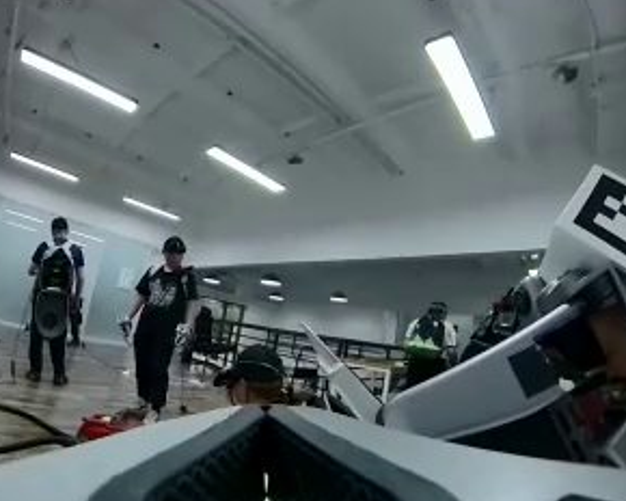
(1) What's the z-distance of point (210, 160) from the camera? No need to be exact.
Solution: 563 cm
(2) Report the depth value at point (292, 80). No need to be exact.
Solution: 322 cm
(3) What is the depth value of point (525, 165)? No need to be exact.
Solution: 375 cm
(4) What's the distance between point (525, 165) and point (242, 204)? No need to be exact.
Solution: 522 cm
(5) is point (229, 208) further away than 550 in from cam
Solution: nope
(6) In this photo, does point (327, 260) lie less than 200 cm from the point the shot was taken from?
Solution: nope
